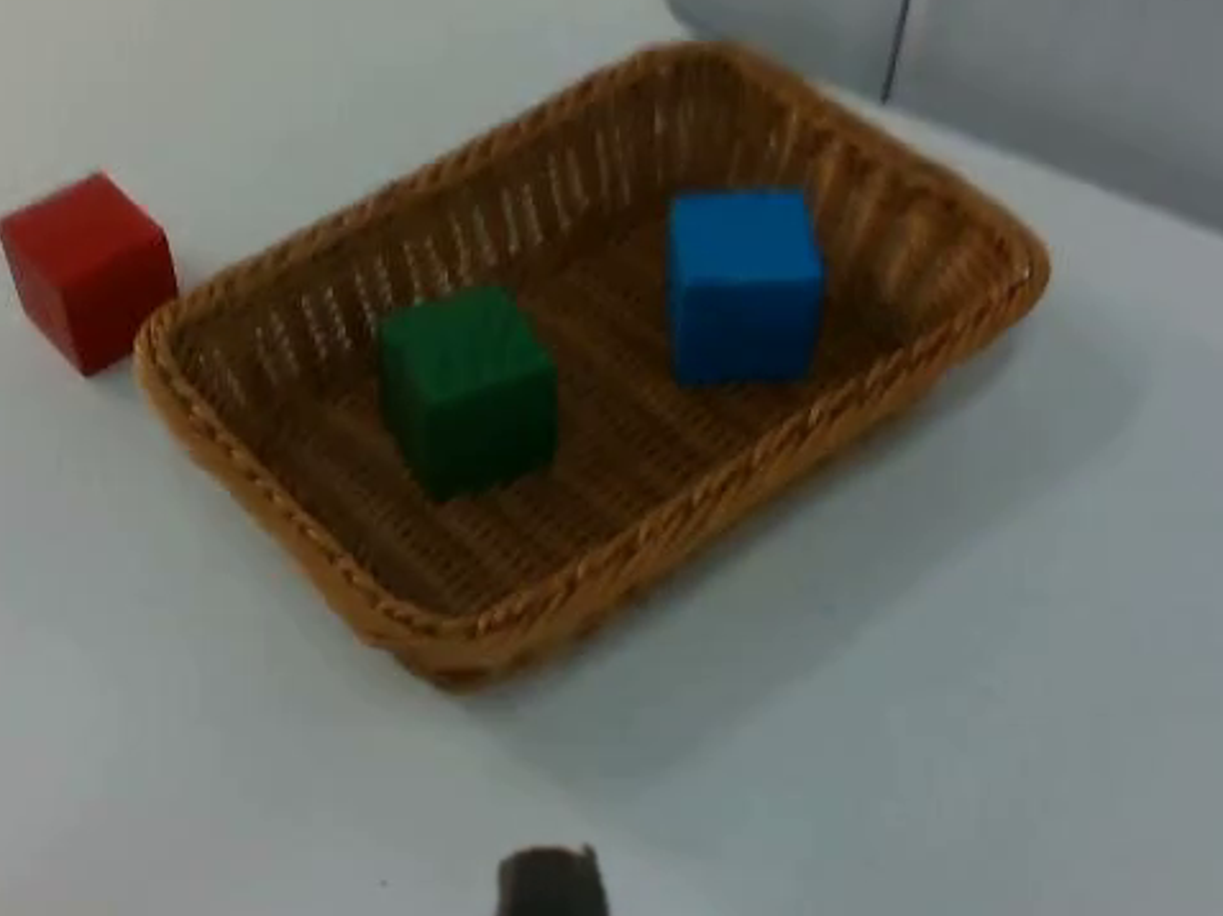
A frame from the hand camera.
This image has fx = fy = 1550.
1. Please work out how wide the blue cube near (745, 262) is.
0.054 m
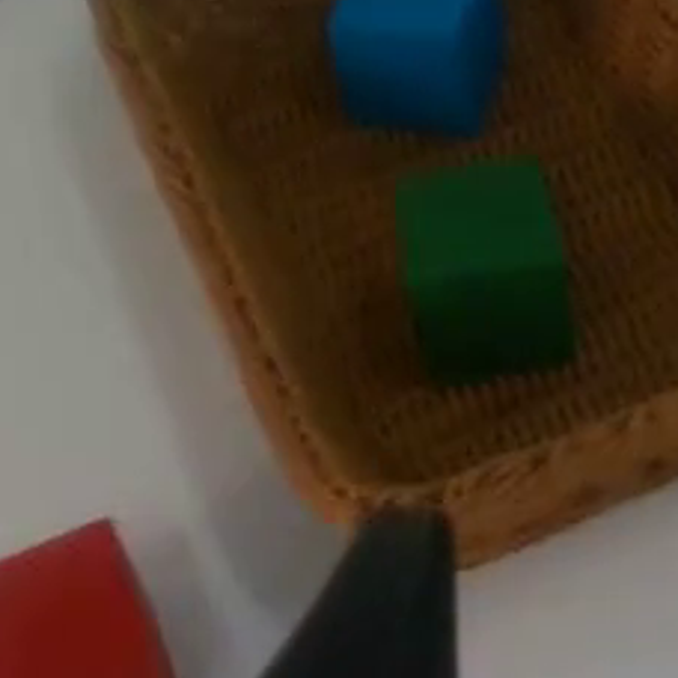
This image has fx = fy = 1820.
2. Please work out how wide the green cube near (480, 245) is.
0.049 m
